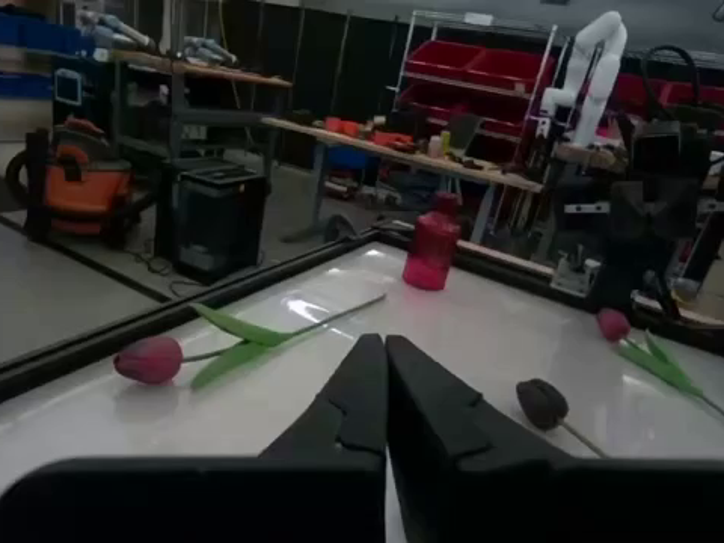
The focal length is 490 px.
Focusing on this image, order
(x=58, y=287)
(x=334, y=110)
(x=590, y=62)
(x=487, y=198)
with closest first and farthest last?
(x=58, y=287), (x=590, y=62), (x=487, y=198), (x=334, y=110)

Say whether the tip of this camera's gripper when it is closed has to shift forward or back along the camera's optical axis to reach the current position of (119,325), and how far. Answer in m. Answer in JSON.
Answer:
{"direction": "forward", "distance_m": 0.291}

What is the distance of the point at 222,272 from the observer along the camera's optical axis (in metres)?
2.616

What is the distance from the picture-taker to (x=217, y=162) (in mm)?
2847

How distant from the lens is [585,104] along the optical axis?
2474 mm

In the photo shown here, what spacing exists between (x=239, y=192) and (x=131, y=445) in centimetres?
234.2

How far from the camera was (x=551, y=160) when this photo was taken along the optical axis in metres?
2.707

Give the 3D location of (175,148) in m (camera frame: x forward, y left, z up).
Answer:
(3.534, 1.368, 0.901)

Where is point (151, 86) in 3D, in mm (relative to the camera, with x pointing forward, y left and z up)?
(3929, 1723, 1512)

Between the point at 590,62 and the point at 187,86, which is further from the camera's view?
the point at 187,86

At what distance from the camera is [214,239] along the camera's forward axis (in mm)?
2513

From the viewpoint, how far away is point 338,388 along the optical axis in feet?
0.256

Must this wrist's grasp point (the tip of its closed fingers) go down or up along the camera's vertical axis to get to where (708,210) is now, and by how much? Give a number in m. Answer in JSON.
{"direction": "up", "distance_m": 0.081}

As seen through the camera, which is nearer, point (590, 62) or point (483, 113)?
point (590, 62)

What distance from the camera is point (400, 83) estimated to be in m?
4.345

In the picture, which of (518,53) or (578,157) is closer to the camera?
(578,157)

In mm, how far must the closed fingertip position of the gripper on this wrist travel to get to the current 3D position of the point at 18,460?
280

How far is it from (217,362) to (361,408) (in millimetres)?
354

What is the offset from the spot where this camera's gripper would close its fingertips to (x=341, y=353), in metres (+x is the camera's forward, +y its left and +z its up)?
(0.354, 0.026, -0.058)

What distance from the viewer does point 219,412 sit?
352 millimetres

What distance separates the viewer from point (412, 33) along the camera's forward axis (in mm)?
4409

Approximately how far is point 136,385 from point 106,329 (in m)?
0.063

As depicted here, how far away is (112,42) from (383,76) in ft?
7.463

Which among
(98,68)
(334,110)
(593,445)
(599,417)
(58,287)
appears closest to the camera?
(593,445)

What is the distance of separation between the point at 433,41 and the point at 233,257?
110.55 inches

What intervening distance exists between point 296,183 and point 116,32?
6.673 ft

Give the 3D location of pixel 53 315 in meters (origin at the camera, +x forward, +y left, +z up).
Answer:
(1.961, 1.277, -0.184)
